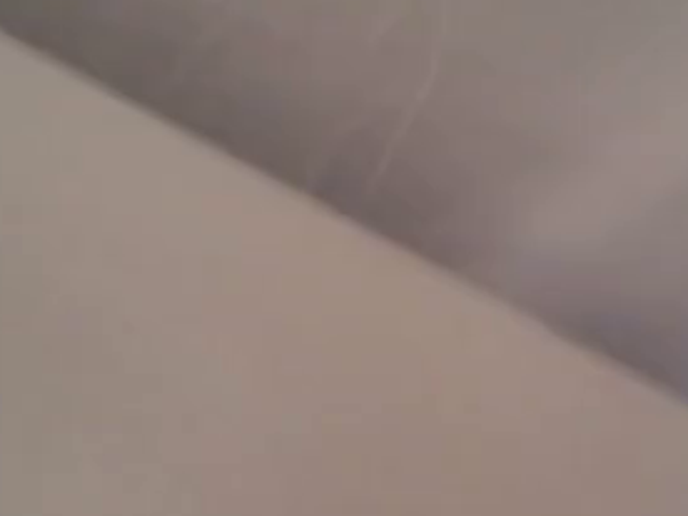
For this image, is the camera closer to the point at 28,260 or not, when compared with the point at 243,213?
Yes.

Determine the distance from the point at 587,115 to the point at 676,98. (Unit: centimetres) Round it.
6cm.

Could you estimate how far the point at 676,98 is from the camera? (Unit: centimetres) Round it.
79cm.

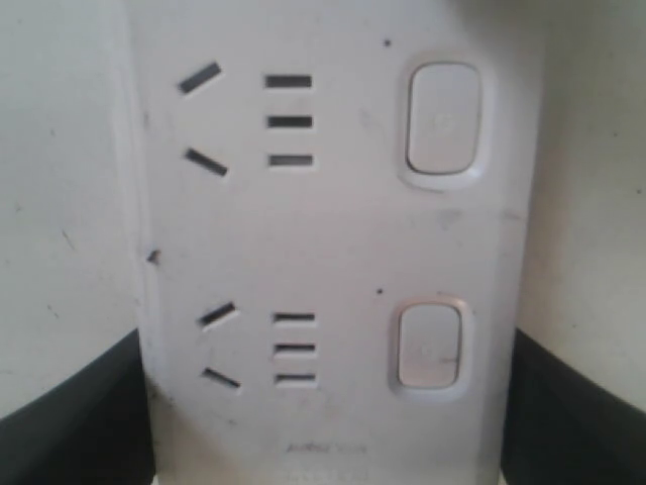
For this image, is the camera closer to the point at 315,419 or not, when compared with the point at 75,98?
Yes.

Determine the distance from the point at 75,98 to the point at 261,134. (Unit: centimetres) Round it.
7cm.

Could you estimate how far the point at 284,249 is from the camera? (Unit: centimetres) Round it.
7cm.

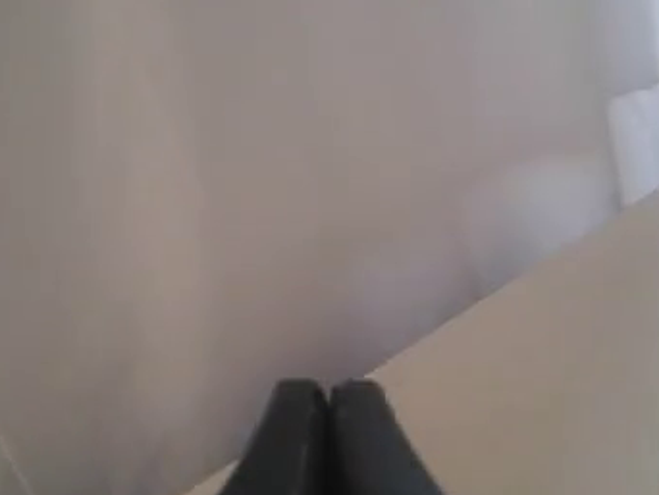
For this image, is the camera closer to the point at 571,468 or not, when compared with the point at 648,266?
Yes.

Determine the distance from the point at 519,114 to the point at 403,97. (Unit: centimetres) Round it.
14cm.

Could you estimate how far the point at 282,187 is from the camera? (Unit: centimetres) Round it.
78cm.

